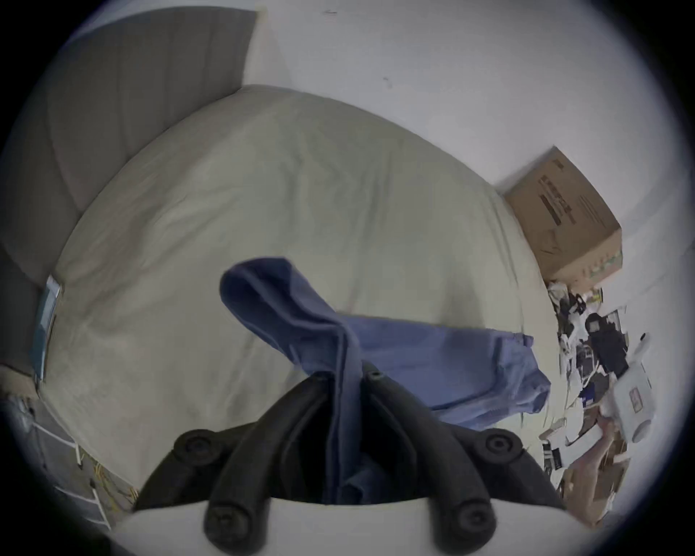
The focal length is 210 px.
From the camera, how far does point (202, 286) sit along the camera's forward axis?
202 millimetres

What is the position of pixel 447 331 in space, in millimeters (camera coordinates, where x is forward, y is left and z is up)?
(299, -159, -83)

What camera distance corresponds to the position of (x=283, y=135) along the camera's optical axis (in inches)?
15.30

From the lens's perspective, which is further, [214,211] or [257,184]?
[257,184]

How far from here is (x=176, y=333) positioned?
16.7cm

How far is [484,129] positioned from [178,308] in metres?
1.210

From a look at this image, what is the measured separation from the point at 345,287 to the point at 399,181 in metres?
0.334

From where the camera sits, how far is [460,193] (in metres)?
0.587

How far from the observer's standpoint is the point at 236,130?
351 millimetres

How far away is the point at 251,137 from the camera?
35.1 centimetres

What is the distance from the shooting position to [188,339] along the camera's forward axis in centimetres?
17.1

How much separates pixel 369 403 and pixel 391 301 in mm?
217

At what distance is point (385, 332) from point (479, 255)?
360 millimetres

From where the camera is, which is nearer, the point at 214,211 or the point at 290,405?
the point at 290,405

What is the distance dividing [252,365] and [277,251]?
0.469ft

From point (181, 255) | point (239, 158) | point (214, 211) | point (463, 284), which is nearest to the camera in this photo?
point (181, 255)

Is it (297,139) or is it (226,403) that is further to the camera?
(297,139)

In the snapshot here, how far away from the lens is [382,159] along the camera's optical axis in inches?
18.98

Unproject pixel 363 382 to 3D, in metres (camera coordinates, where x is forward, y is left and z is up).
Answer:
(0.087, -0.007, -0.047)

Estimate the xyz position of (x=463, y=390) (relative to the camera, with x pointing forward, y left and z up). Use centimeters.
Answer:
(26.4, -18.4, -17.8)

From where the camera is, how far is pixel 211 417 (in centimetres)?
14.5

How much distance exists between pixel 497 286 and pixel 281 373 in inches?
19.88

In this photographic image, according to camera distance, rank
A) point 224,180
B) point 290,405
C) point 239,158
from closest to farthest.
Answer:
point 290,405, point 224,180, point 239,158
